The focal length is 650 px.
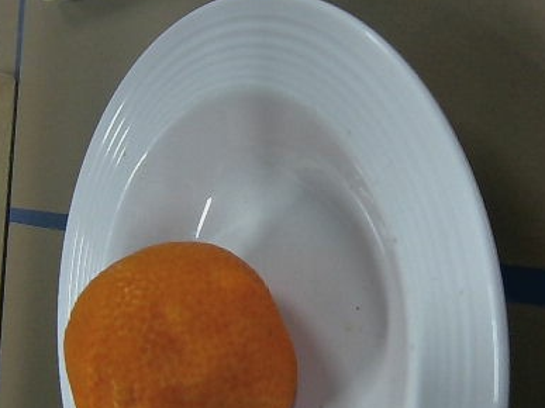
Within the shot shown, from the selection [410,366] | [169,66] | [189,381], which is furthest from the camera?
[169,66]

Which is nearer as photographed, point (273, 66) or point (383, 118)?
point (383, 118)

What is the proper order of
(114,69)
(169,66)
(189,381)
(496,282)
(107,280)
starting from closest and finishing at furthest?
1. (496,282)
2. (189,381)
3. (107,280)
4. (169,66)
5. (114,69)

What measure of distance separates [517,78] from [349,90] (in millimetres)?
45

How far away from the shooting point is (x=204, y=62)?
23.2 cm

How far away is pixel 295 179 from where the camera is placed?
22.2 centimetres

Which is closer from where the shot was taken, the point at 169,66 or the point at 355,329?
the point at 355,329

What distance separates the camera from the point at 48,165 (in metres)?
0.407

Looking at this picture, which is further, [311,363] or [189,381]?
[311,363]

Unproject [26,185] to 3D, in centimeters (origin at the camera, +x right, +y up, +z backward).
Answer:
(-15.7, 1.2, -43.2)

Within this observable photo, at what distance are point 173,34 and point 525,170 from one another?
13.7 cm

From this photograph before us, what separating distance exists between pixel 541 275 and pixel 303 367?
9.4 cm

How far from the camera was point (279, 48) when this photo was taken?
0.661 feet

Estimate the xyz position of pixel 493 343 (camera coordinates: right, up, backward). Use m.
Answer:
(0.048, -0.031, -0.138)

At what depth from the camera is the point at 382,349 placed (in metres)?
0.194

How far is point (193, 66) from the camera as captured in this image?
0.775ft

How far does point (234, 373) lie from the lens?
186 mm

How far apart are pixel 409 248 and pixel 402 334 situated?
27 millimetres

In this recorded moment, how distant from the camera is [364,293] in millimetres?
202

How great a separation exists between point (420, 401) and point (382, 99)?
77 millimetres

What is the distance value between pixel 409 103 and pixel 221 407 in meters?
0.098

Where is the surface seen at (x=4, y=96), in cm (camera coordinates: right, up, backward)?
(-17.8, 7.1, -45.3)

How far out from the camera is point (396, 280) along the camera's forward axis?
173 millimetres
